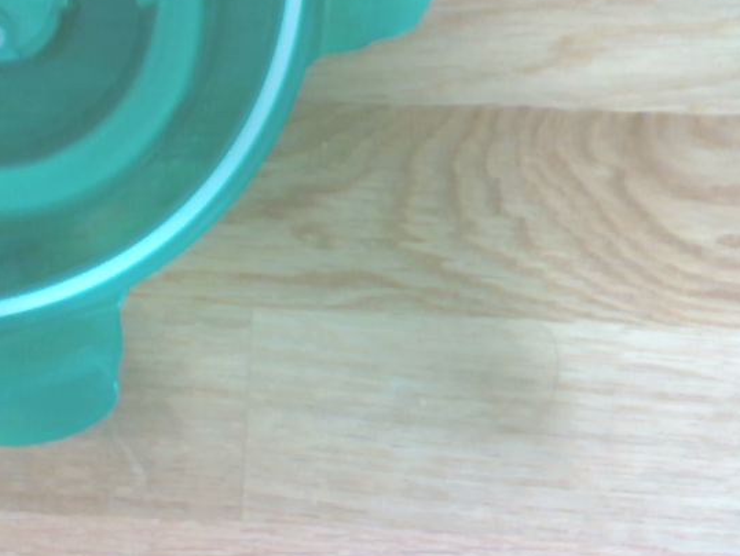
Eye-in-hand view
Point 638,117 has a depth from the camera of 208 mm.
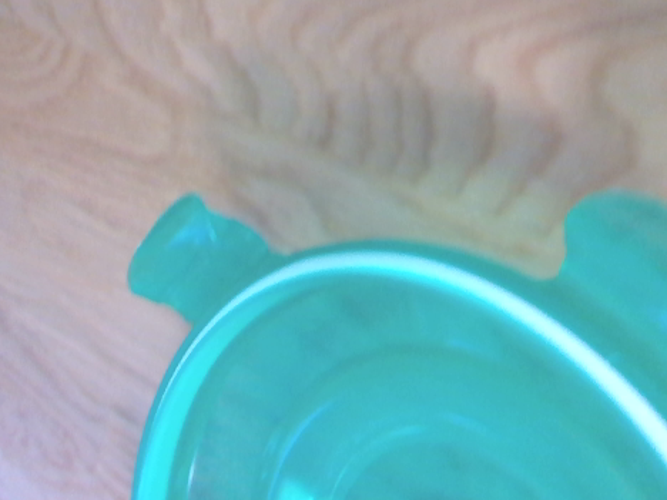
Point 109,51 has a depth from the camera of 277 mm.
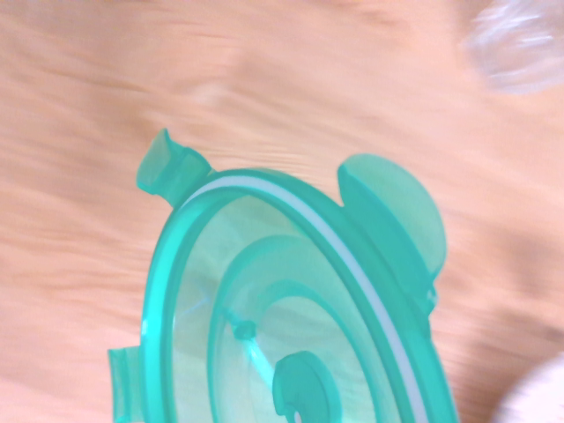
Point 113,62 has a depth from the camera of 361 mm.
